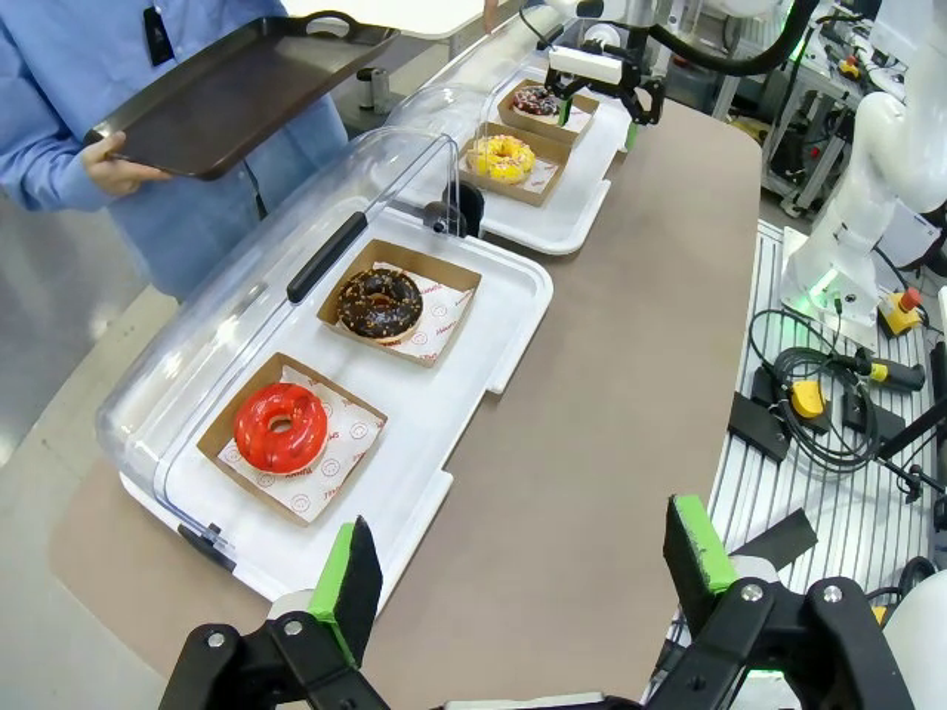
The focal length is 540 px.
**Question:** Where along the depth axis is the dark sprinkled donut at (524, 102), counting from the camera? Round it.
**Answer:** around 0.80 m

**Question:** Where along the depth axis is the chocolate donut at (379, 302), counting from the camera? Round it.
**Answer:** around 0.57 m

**Question:** Where along the depth axis is the red donut at (281, 428), counting from the camera? Round it.
**Answer:** around 0.49 m

